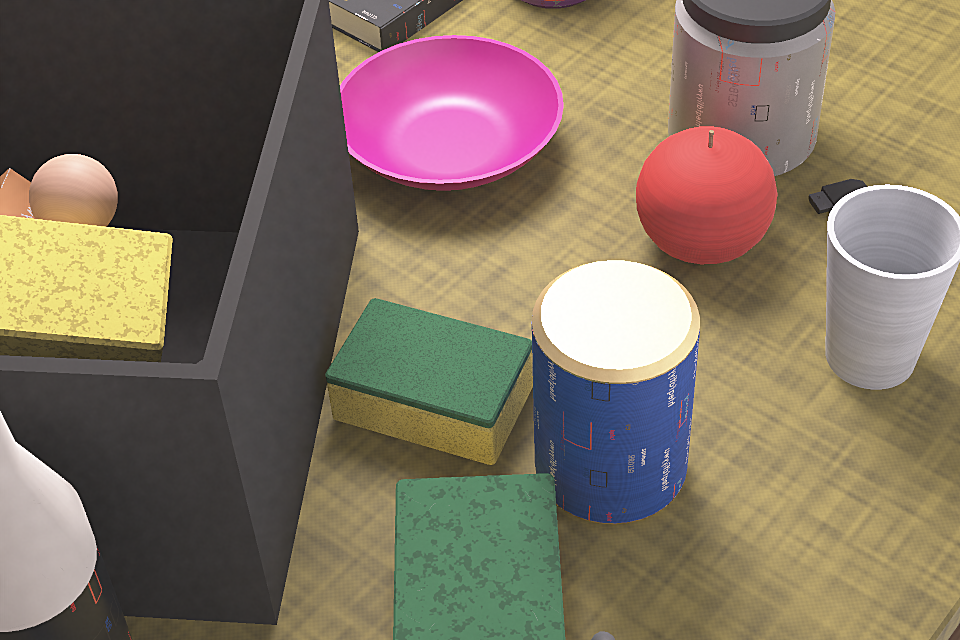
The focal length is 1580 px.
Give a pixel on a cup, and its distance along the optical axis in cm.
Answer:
(879,303), 74.6 cm

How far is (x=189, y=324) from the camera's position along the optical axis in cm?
84.6

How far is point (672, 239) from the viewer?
0.834 metres

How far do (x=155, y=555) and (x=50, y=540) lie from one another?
0.116 m

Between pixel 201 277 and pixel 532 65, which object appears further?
pixel 532 65

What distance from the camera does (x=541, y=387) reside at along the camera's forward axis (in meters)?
0.705

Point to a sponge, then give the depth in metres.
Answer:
(431, 380), 0.769 metres

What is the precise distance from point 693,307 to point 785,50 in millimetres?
212

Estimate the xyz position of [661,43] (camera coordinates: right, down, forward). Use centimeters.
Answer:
(11.5, -17.6, 100.4)

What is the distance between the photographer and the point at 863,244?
79.2cm

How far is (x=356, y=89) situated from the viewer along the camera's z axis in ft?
3.099

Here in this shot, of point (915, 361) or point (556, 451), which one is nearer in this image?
point (556, 451)

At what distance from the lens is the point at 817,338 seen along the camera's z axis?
82.6 centimetres

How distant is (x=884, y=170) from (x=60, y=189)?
0.470 meters

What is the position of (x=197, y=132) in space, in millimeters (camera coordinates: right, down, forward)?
(-151, -100, 842)

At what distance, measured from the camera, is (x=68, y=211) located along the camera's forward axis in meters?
0.711

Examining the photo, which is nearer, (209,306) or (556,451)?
(556,451)

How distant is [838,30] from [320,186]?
0.400 meters

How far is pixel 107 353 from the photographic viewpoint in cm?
67.2
